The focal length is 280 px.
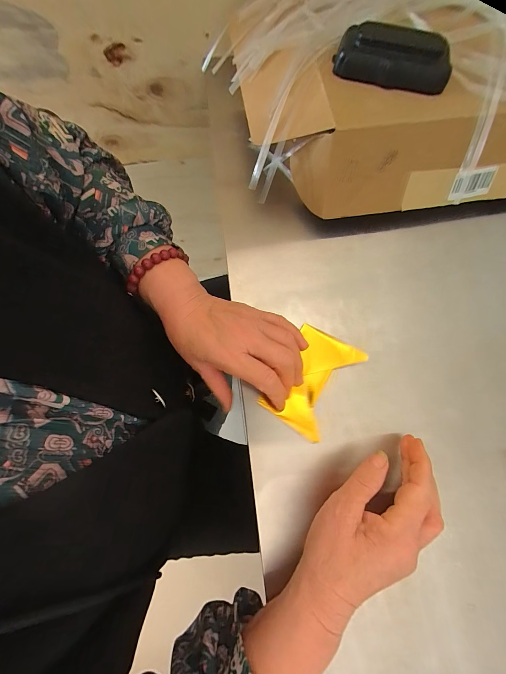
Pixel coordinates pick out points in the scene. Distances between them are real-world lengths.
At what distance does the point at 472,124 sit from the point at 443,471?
0.342m

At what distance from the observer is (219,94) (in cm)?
40.8

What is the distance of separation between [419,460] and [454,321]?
0.170m

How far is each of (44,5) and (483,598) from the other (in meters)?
0.770

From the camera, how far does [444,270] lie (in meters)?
0.327

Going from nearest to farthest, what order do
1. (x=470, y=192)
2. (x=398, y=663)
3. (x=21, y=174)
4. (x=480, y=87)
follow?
1. (x=21, y=174)
2. (x=398, y=663)
3. (x=480, y=87)
4. (x=470, y=192)

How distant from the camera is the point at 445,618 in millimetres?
243

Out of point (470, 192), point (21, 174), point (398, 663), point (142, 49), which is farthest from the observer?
point (142, 49)

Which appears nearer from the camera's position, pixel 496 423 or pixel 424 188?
pixel 496 423

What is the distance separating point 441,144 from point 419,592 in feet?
1.398

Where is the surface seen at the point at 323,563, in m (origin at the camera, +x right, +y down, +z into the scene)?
(0.052, 0.167, 0.205)

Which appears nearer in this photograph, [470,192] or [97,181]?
[97,181]

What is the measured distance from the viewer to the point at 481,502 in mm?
269

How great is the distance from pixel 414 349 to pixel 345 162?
21.1cm

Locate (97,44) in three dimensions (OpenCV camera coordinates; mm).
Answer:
(-206, -386, 368)

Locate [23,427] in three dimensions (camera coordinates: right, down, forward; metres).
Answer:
(-0.129, 0.051, 0.158)

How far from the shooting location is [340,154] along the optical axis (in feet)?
0.918

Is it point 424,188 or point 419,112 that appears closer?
point 419,112

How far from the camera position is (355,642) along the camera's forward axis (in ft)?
0.773

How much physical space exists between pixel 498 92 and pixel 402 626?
50.1cm

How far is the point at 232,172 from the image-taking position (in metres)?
0.531

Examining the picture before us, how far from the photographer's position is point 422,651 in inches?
9.31

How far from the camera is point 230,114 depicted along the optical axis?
41.6cm
